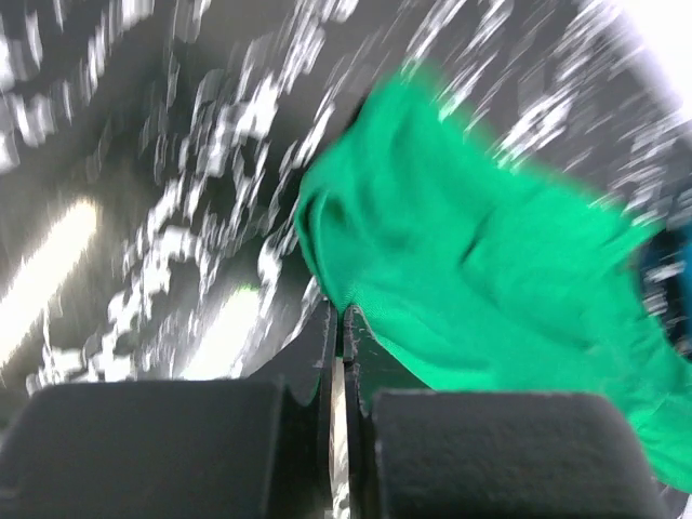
As far as I can tell, pixel <81, 308> is 13.0 in from the camera.
Depth comparison of pixel <467, 409> and pixel <239, 271>: the farther is pixel <239, 271>.
In this image, the depth of pixel <533, 156> is roughly 21.2 in.
